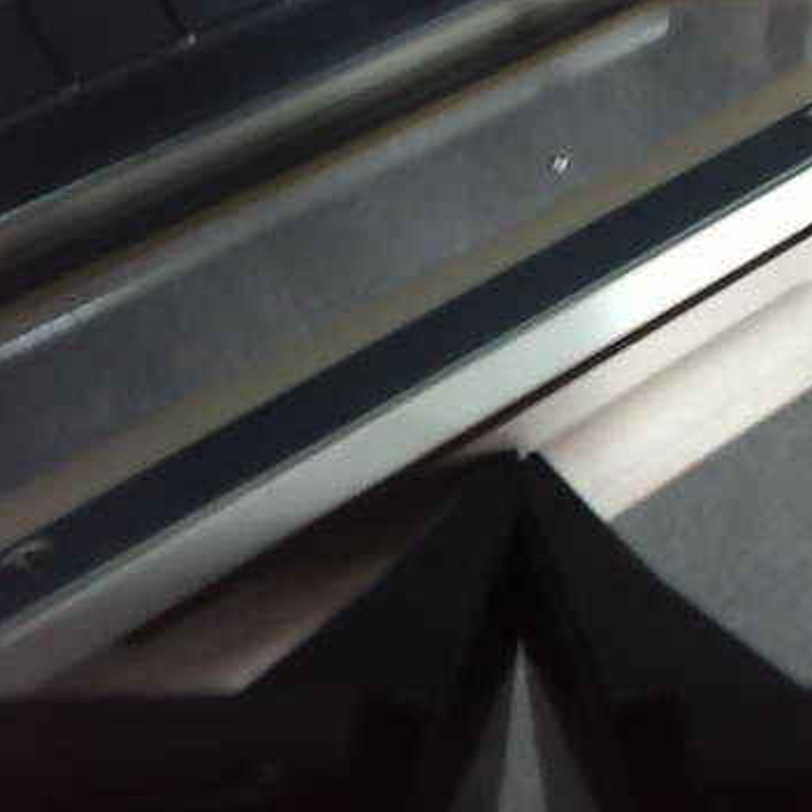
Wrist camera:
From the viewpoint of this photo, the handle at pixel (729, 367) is 16 cm away.
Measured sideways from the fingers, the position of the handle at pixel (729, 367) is 3 cm to the right.
